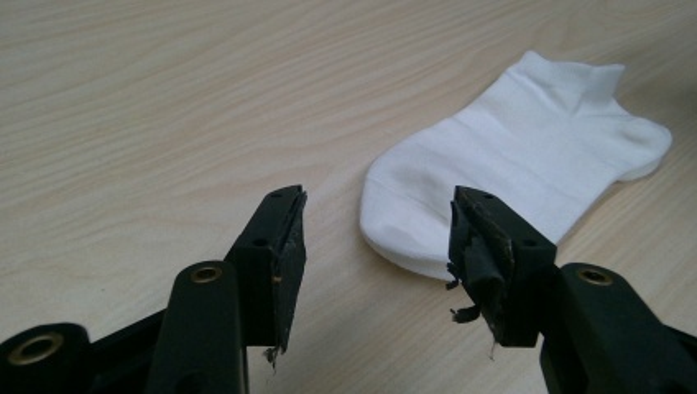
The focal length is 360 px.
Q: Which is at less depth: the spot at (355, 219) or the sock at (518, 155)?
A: the spot at (355, 219)
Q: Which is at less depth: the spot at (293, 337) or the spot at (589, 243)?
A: the spot at (293, 337)
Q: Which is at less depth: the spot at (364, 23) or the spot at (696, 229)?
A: the spot at (696, 229)
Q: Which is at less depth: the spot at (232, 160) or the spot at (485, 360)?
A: the spot at (485, 360)
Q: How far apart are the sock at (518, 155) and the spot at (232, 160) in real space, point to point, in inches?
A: 5.8 in
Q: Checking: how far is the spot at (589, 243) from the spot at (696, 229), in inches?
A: 2.5 in
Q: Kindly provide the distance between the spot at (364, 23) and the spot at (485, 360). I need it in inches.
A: 8.7 in
